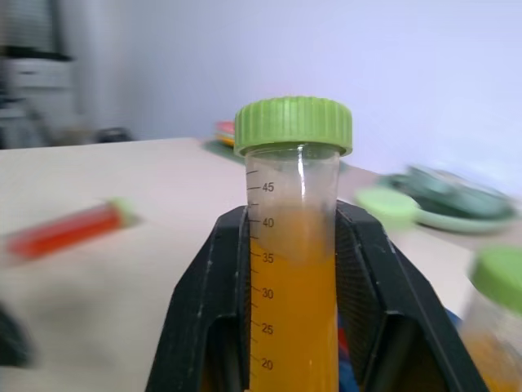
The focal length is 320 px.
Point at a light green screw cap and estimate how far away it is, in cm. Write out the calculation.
Position in the image: (289, 118)
Edges: (235, 125), (351, 125)
Span in pixels = 351 − 235 = 116 px
Real span ≈ 3.1 cm
Depth = focal length × real span / span in pixels = 320 × 3.1 / 116 = 8.6 cm
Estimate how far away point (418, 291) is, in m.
0.061
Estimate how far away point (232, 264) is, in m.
0.067
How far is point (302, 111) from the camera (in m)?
0.078
